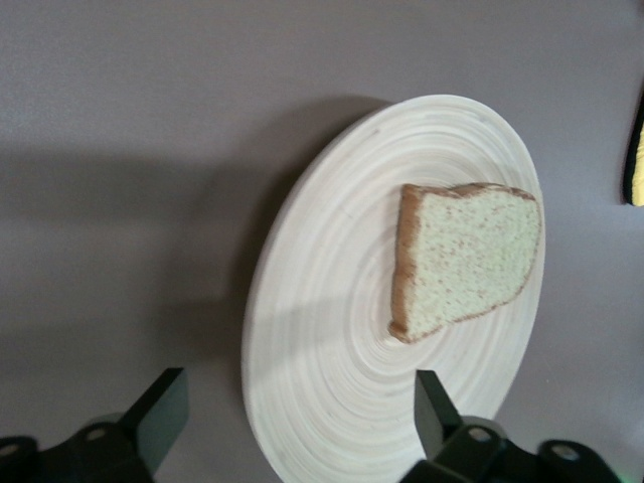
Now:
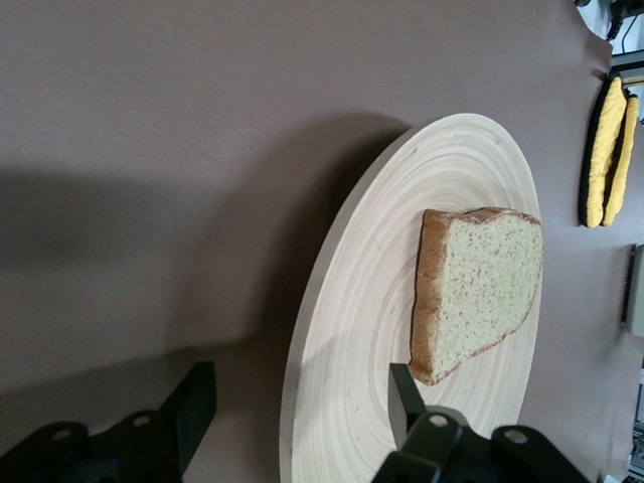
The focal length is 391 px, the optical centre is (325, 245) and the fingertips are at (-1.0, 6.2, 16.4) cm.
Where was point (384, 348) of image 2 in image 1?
[362, 307]
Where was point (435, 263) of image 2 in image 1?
[409, 232]
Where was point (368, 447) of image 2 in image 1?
[342, 388]
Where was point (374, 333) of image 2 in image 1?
[350, 292]
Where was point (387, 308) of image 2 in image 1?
[365, 271]
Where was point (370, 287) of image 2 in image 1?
[343, 251]
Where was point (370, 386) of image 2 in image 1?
[346, 339]
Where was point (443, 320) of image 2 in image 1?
[419, 285]
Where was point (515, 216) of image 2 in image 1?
[504, 192]
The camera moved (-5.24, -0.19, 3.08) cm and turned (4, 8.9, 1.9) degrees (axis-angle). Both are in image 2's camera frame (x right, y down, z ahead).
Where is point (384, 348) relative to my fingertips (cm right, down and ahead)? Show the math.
Same point in image 1: (362, 307)
Lens distortion: small
With the camera's turn undone = (362, 307) rotated by (-4, -8.9, -1.9) degrees = (304, 335)
Parallax in x = 304 - 384 = -80 px
Pixels from centre = 304 - 325 = -21 px
Depth = (focal length * move right - pixels from centre * move ahead) / parallax = (391 * (-5.24) - (-21) * 3.08) / (-80) = (-2048.84 - (-64.68)) / (-80) = -1984.16 / (-80) = 24.8 cm
Right of the camera = (x - centre x) * depth / focal length = (384 - 325) * 24.8 / 391 = 3.7 cm
Down from the camera = (y - centre y) * depth / focal length = (348 - 245) * 24.8 / 391 = 6.5 cm
From the fingertips = (right, down, depth) - fingertips = (3.7, 6.5, 24.8) - (-1.0, 6.2, 16.4) = (4.7, 0.3, 8.4) cm
Between the fingers? no
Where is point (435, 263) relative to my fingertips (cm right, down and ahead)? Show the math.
Same point in image 1: (409, 232)
Lens distortion: small
With the camera's turn undone = (409, 232) rotated by (-4, -8.9, -1.9) degrees = (347, 258)
Parallax in x = 347 - 435 = -88 px
Pixels from centre = 347 - 325 = 22 px
Depth = (focal length * move right - pixels from centre * move ahead) / parallax = (391 * (-5.24) - 22 * 3.08) / (-88) = (-2048.84 - 67.76) / (-88) = -2116.6 / (-88) = 24.1 cm
Right of the camera = (x - centre x) * depth / focal length = (435 - 325) * 24.1 / 391 = 6.8 cm
Down from the camera = (y - centre y) * depth / focal length = (263 - 245) * 24.1 / 391 = 1.1 cm
From the fingertips = (right, down, depth) - fingertips = (6.8, 1.1, 24.1) - (-1.0, 6.2, 16.4) = (7.8, -5.1, 7.7) cm
Between the fingers? no
